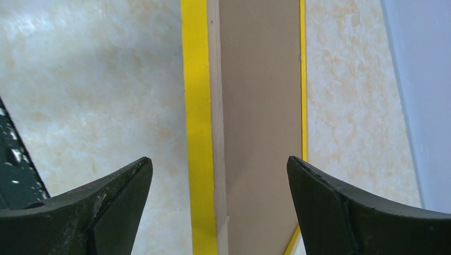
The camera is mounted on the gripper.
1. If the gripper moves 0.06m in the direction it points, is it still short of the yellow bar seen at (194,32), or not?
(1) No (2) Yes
1
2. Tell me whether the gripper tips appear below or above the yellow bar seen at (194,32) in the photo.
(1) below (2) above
1
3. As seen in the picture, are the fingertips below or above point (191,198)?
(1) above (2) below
1
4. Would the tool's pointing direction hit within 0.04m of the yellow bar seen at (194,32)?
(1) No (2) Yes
1
